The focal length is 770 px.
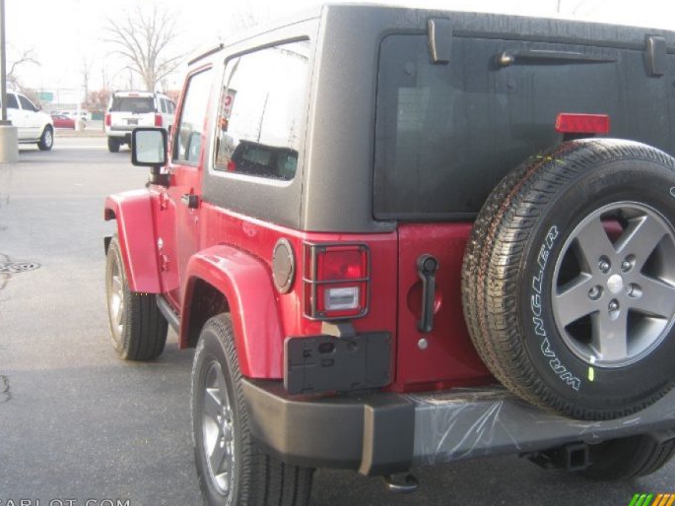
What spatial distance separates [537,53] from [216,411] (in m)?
1.86

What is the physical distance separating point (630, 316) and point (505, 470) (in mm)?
1343

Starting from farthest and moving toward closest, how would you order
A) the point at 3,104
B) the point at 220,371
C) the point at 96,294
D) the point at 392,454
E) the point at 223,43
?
the point at 3,104 → the point at 96,294 → the point at 223,43 → the point at 220,371 → the point at 392,454

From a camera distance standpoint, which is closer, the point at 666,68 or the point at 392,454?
the point at 392,454

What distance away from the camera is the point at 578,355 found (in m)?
2.50

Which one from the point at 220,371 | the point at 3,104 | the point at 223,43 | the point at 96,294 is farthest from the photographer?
the point at 3,104

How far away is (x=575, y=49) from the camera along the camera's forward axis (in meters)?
2.87

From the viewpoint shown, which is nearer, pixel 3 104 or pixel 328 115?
pixel 328 115

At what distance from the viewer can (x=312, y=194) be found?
255cm

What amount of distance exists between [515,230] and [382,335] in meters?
0.56

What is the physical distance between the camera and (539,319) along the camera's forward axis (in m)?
2.40

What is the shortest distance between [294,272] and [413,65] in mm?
813

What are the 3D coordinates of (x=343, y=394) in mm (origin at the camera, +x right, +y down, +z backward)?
(20, 472, -2578)

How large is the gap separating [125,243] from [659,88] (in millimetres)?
3121

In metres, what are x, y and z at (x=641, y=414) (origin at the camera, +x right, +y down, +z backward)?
(1.10, 0.59, -2.82)

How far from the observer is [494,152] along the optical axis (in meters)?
2.77

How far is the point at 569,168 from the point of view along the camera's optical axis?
7.96ft

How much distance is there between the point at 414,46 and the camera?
2615 millimetres

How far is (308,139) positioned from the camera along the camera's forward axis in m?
2.58

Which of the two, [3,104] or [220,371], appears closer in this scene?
[220,371]

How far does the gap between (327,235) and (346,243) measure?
69 millimetres

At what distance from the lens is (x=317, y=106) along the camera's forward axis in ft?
8.38

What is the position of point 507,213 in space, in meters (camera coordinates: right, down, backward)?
(0.54, -0.13, -2.44)
